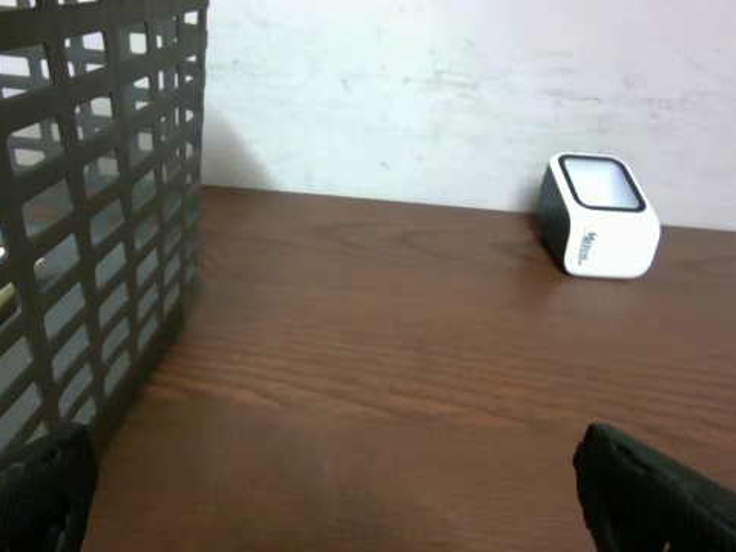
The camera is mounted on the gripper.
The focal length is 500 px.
Query: Does the spot at column 612, row 295 lie farther from the camera than the spot at column 49, row 519?
Result: Yes
Query: Give the 3D distance separating the spot at column 387, row 394 and the spot at column 178, row 445. Reply in plain English.
Result: I get 5.3 inches.
Query: What distance separates the spot at column 49, row 519 from the spot at column 612, row 295? Reply in plain English.
Result: About 19.3 inches.
Query: What's the z-distance of the spot at column 387, row 394 from the camera? Reply in plain English.
Result: About 13.3 inches from the camera.
Query: Is the spot at column 676, row 342 out past 10 inches from the camera?
Result: Yes
Query: What's the depth to the spot at column 178, row 445? Reply in plain English.
Result: The camera is 11.1 inches from the spot at column 178, row 445.
